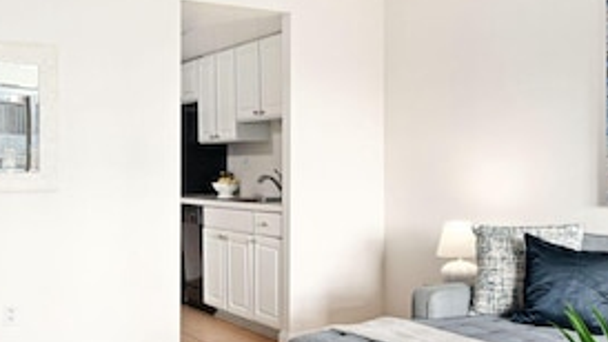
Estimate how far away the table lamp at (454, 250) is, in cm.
389.1
